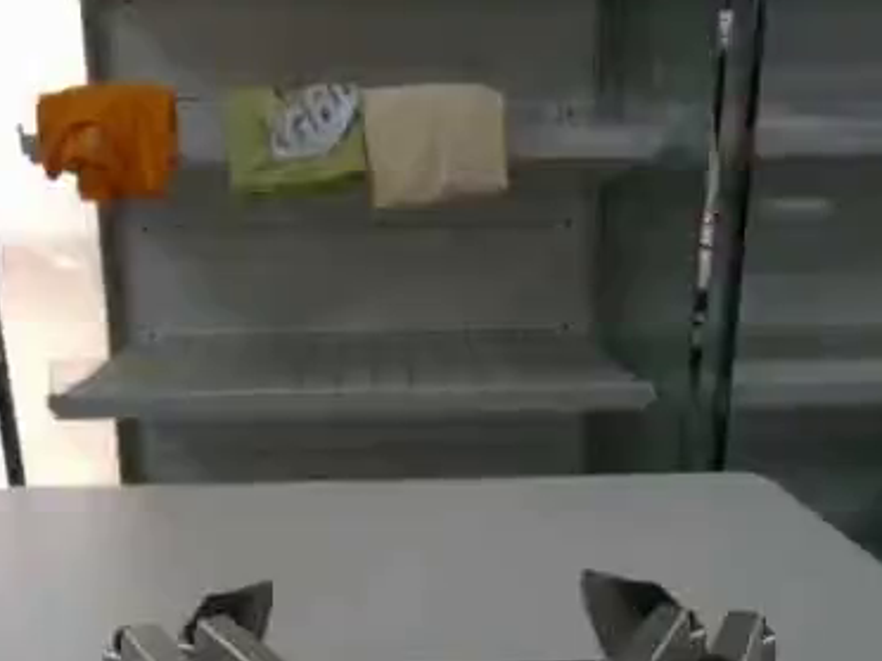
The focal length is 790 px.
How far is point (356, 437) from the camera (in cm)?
154.5
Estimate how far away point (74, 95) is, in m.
1.047
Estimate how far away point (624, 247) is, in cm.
134.6
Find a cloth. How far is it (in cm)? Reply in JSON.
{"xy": [107, 124], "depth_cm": 104.3}
